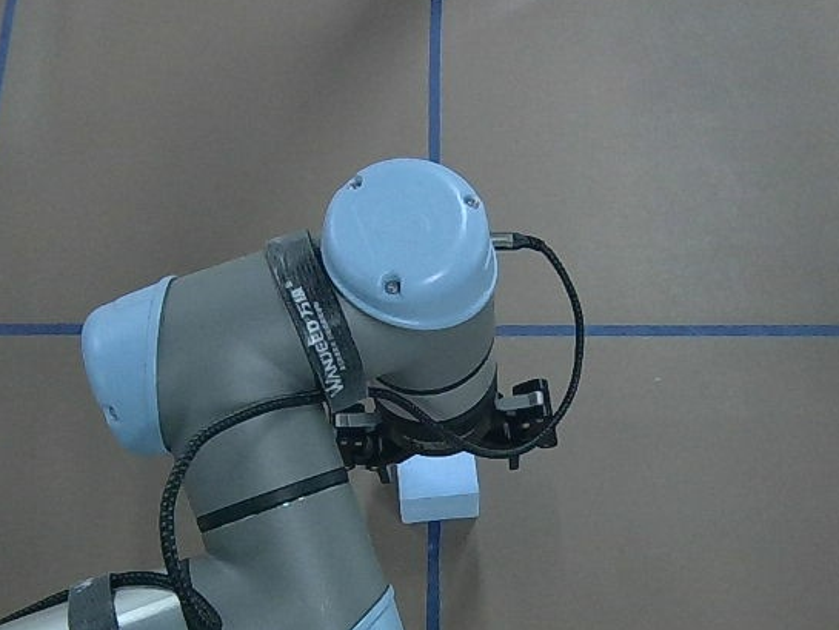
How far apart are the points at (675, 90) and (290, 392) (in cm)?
64.5
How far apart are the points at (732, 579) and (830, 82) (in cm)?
49.0
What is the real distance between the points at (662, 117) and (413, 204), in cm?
58.0
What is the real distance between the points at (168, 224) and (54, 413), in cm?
19.4
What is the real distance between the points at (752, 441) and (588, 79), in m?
0.376
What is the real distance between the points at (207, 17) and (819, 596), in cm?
75.8
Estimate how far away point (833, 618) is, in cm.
81.8
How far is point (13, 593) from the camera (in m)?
0.819
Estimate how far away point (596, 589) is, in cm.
82.4
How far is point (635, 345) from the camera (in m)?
0.898
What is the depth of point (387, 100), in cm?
98.1
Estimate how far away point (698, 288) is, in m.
0.918
